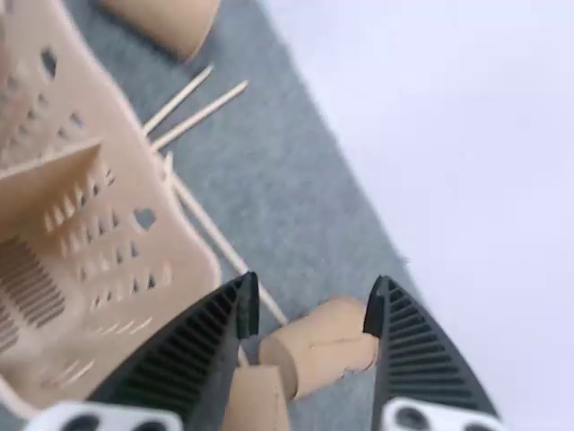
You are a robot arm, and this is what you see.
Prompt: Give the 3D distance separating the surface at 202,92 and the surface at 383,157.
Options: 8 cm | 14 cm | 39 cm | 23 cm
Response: 23 cm

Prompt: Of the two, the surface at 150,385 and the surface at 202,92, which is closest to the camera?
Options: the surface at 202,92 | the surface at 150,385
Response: the surface at 150,385

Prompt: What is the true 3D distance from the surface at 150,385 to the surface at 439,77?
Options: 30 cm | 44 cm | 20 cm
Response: 44 cm

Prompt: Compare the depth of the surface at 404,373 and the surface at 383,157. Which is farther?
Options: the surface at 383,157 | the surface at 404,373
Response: the surface at 383,157

